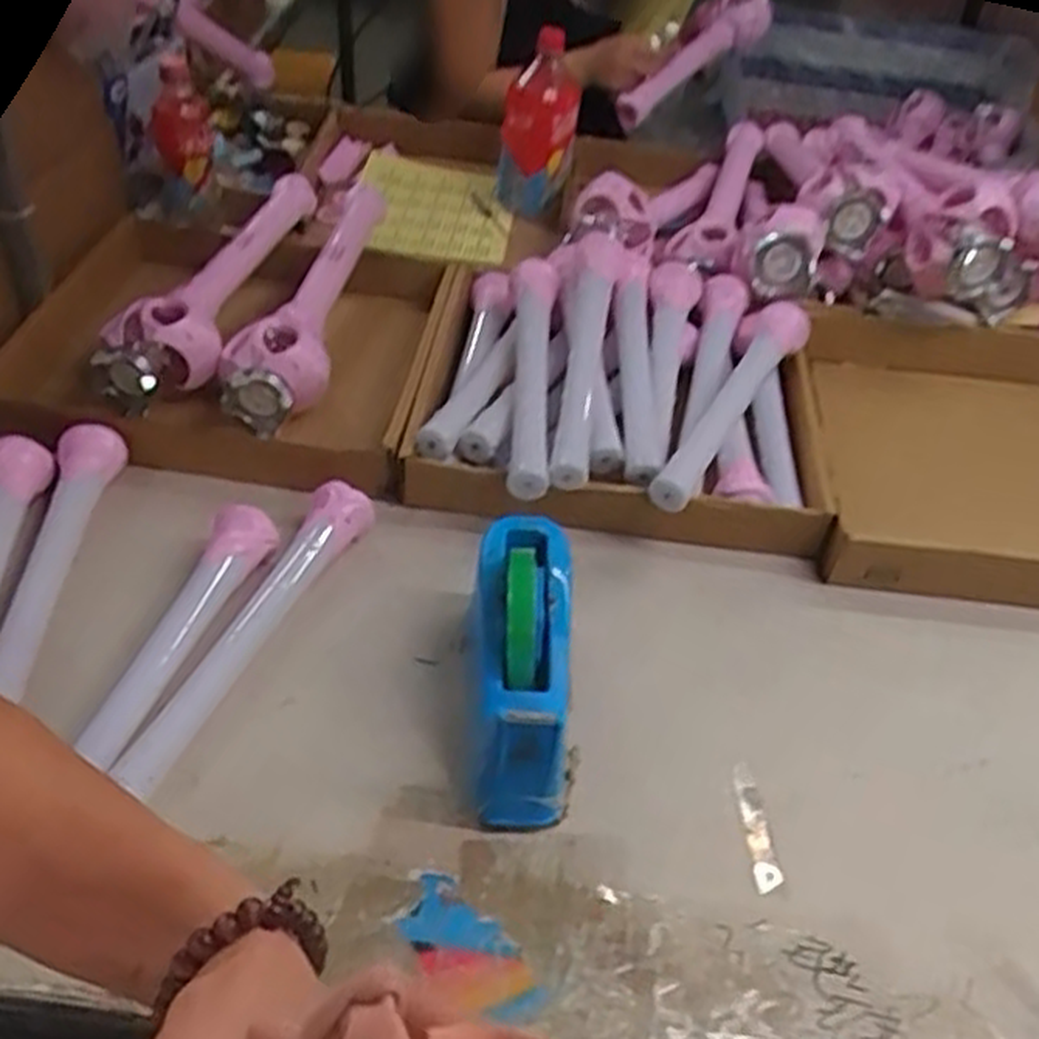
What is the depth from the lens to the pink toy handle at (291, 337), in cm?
101.2
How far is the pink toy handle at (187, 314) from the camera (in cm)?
100.6
